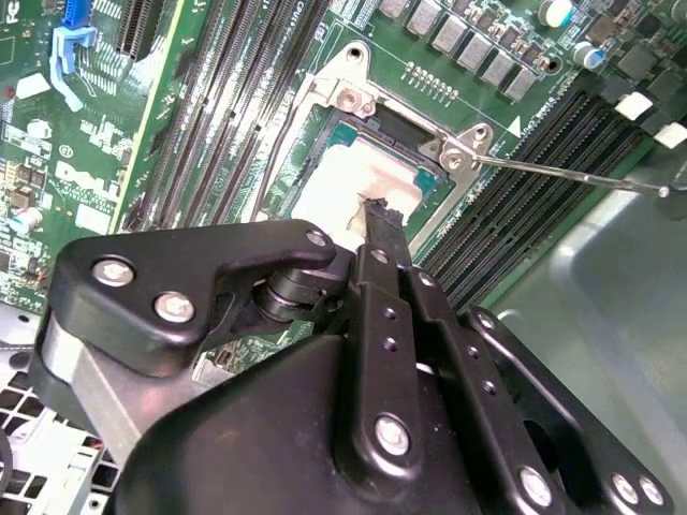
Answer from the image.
Q: Where in the image can you see a thin lever? If something is missing from the image, reply "can't see it".
A: column 569, row 175
Q: Looking at this photo, what's the depth of point column 165, row 190 in cm?
A: It's 17.3 centimeters away.
Q: point column 418, row 102 further than 30 centimeters from cam
Reply YES or NO.
A: NO
